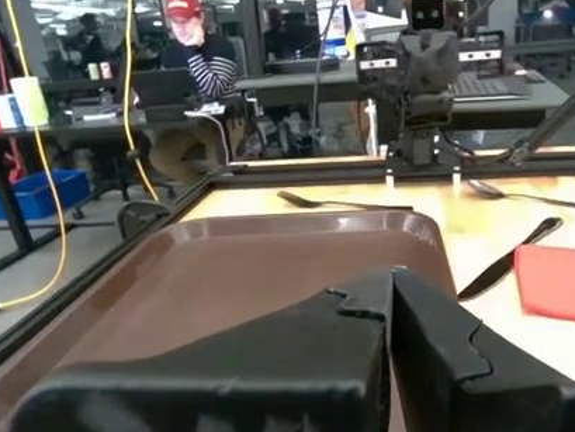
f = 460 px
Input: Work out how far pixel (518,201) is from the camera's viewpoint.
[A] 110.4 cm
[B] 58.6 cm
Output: B
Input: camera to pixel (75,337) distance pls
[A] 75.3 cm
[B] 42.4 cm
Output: B
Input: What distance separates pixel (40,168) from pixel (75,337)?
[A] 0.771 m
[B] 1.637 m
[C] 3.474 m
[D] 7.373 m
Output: C
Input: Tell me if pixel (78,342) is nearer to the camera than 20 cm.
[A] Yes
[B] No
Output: B
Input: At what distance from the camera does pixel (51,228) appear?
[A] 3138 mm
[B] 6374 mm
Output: A
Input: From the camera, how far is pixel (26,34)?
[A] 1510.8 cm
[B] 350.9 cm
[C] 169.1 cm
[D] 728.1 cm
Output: B
